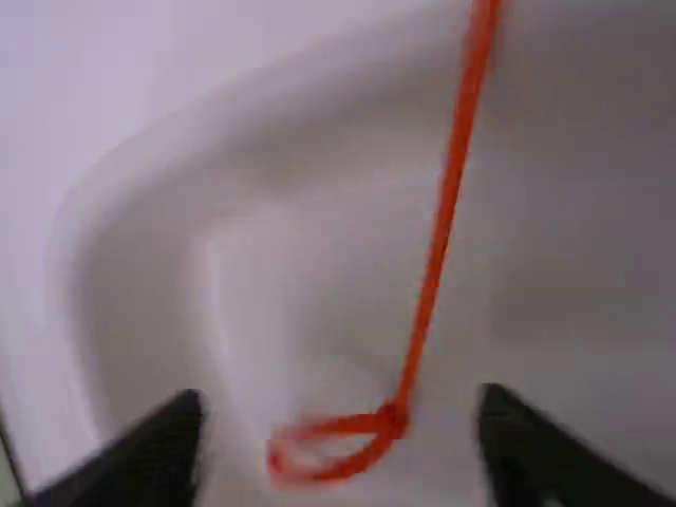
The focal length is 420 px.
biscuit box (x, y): Biscuit box not found.
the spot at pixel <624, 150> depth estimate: 8.8cm.
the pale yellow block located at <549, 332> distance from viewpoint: Not in frame.
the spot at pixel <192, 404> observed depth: 8.7cm.
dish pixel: <136, 232>
